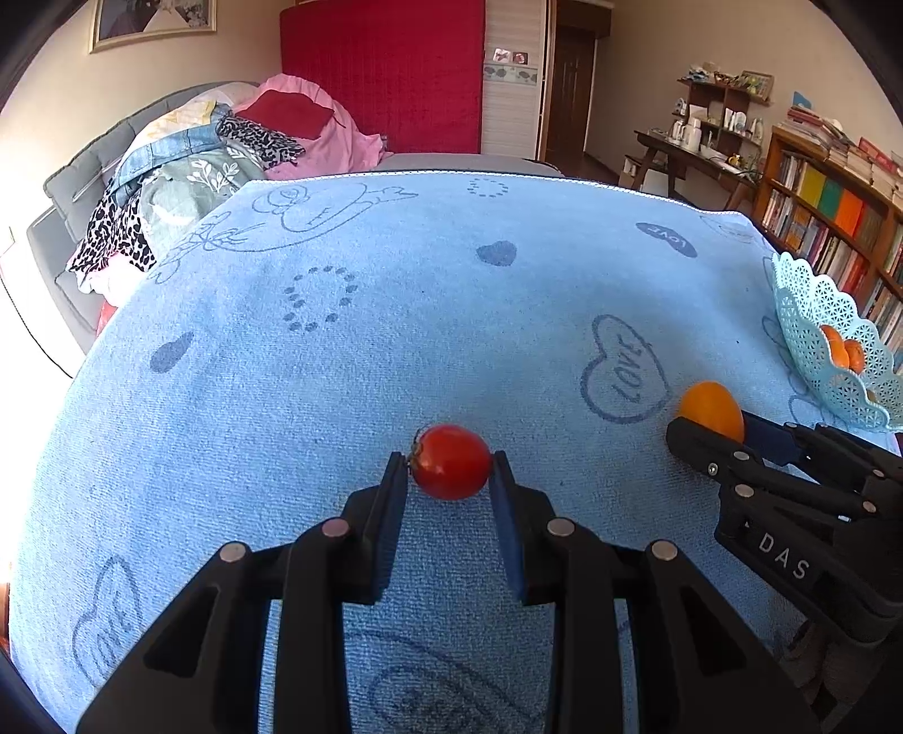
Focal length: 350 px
Query: 4 cm of clearance, enough for the red tomato at column 450, row 459? Return a boolean.
Result: True
Query: The orange fruit at column 706, row 403 — depth, in cm? Use a full sentence.
Result: In this image, the depth of the orange fruit at column 706, row 403 is roughly 12.9 cm.
